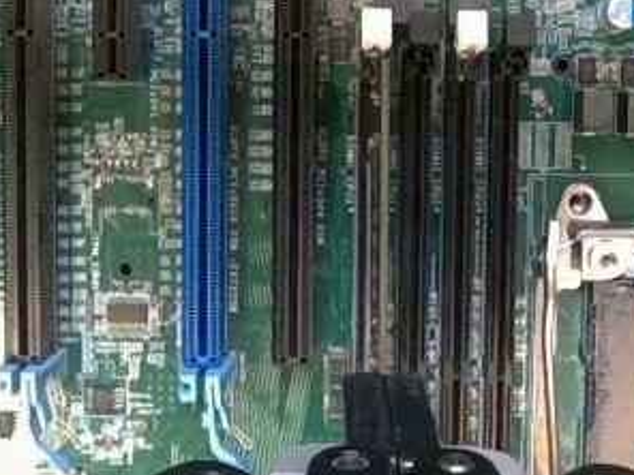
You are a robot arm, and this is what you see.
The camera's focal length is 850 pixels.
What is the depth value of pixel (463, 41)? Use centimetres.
17.6

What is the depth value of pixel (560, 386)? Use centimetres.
20.5

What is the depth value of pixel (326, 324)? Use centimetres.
20.4

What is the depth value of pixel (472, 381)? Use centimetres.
20.4

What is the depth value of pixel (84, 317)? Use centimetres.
20.4

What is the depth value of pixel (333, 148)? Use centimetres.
19.7

